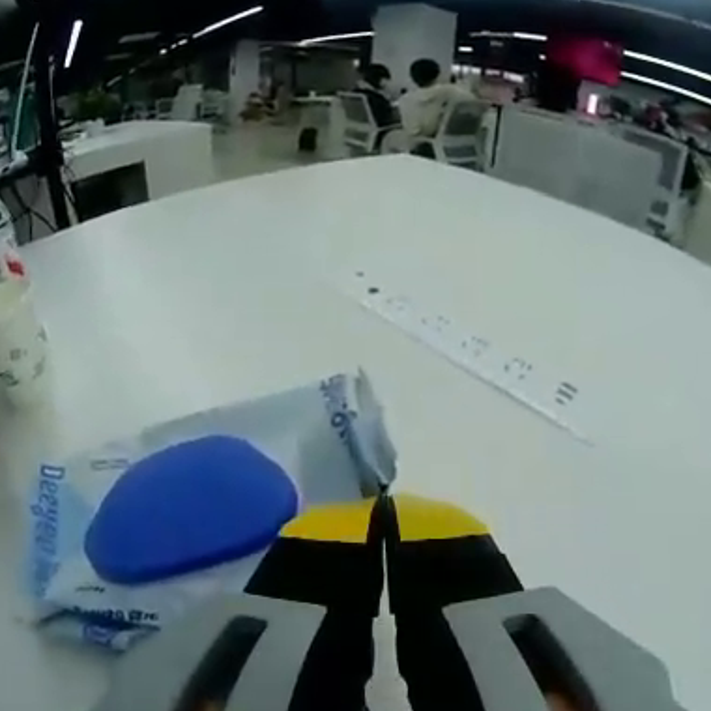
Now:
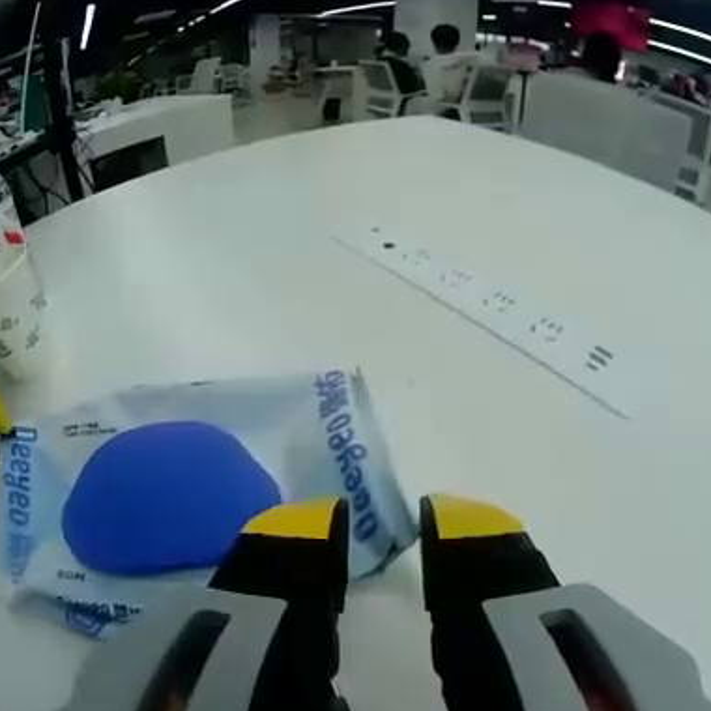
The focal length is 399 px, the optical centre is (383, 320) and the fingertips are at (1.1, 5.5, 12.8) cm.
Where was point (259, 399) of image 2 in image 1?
[270, 407]
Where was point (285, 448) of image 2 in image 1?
[298, 450]
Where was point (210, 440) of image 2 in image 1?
[231, 450]
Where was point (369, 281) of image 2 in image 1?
[354, 322]
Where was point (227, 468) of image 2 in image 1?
[248, 474]
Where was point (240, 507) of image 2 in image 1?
[262, 509]
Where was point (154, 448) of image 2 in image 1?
[179, 462]
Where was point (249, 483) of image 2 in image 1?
[269, 486]
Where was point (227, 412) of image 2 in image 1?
[243, 422]
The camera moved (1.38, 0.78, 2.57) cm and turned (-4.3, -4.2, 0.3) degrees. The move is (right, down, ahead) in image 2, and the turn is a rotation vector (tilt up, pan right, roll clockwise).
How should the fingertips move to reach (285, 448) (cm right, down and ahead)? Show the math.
In image 1: (298, 450)
Lens distortion: small
Without the rotation = (298, 450) rotated by (4.3, 4.2, -0.3) degrees = (330, 417)
Parallax in x = 330 − 285 = 45 px
Pixels from centre = 330 − 383 = -53 px
Depth = (focal length × move right − pixels from centre × move ahead) ÷ parallax = (399 × 1.38 − (-53) × 2.57) ÷ 45 = (550.62 − (-136.21)) ÷ 45 = 686.83 ÷ 45 = 15.3 cm
Right of the camera ≈ -4.0 cm
Down from the camera ≈ 5.2 cm
Offset = (right, down, depth) − fingertips = (-4.0, 5.2, 15.3) − (1.1, 5.5, 12.8) = (-5.1, -0.3, 2.5) cm
Would the fingertips close on that exact spot? no
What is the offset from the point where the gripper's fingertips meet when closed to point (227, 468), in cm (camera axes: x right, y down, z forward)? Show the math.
In image 1: (248, 474)
Lens distortion: large, but it mostly cancels out here
Without the rotation = (248, 474) rotated by (4.3, 4.2, -0.3) degrees = (284, 438)
Parallax in x = 284 − 227 = 57 px
Pixels from centre = 284 − 383 = -99 px
Depth = (focal length × move right − pixels from centre × move ahead) ÷ parallax = (399 × 1.38 − (-99) × 2.57) ÷ 57 = (550.62 − (-254.43)) ÷ 57 = 805.05 ÷ 57 = 14.1 cm
Right of the camera ≈ -6.2 cm
Down from the camera ≈ 5.9 cm
Offset = (right, down, depth) − fingertips = (-6.2, 5.9, 14.1) − (1.1, 5.5, 12.8) = (-7.3, 0.4, 1.3) cm
Would the fingertips close on that exact spot? no
